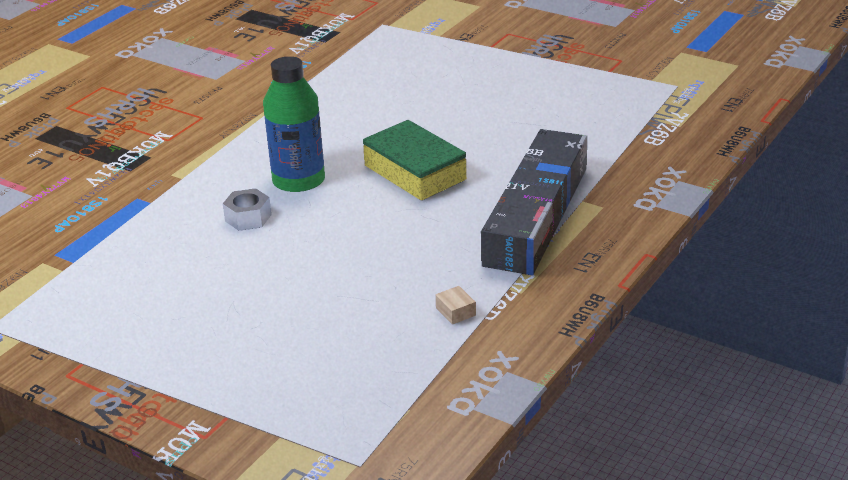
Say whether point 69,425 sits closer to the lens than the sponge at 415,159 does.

Yes.

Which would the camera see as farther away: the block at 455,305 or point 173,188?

Point 173,188.

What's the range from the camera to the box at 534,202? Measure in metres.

1.23 meters.

